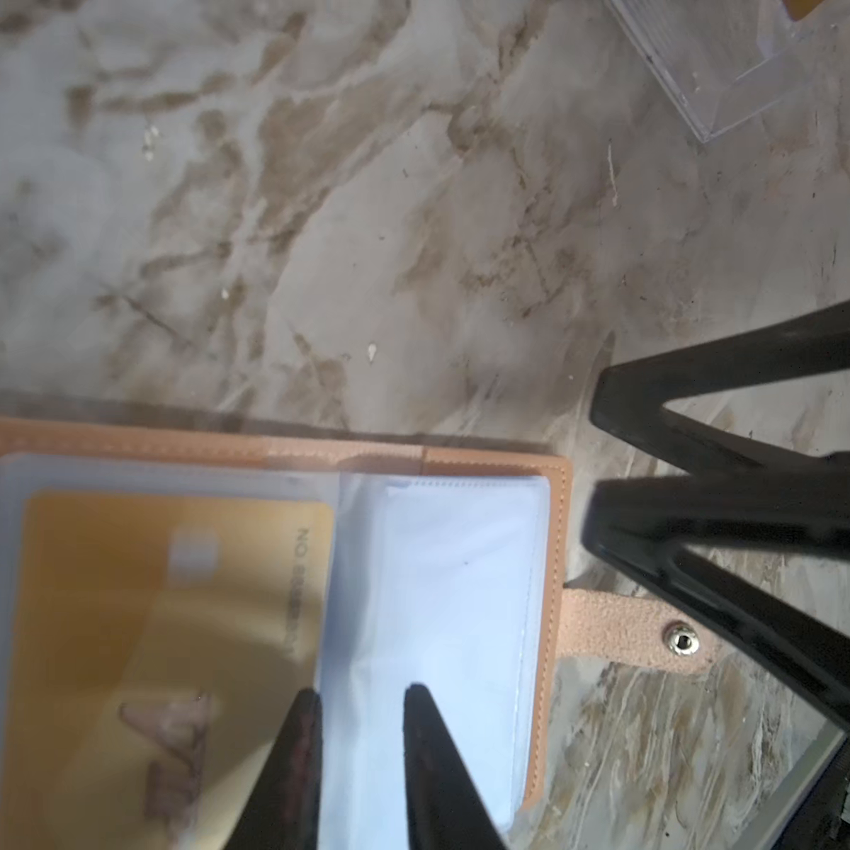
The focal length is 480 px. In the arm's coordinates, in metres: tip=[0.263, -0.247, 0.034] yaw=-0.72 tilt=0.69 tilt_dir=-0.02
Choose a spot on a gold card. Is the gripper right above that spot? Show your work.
Gold card: pixel (170, 591)
Spot straight below the gripper: (328, 679)
Gap right in the image ≈ -0.033 m
Gap up in the image ≈ 0.026 m
Image right, in the arm's axes = (cos(yaw), sin(yaw)) = (cos(-0.72), sin(-0.72)) = (0.752, -0.659)
Image up, in the arm's axes = (-sin(yaw), cos(yaw)) = (0.659, 0.752)
Move = gap right · image right + gap up · image up = -0.033 · (0.752, -0.659) + 0.026 · (0.659, 0.752) = (-0.008, 0.041) m
Goal = tip + move = (0.263, -0.247) + (-0.008, 0.041) = (0.255, -0.206) m
Length of the move = √((-0.008)² + 0.041²) = 0.042 m
Lined up (within 0.02 m)? 0.042 ≥ 0.02, so no
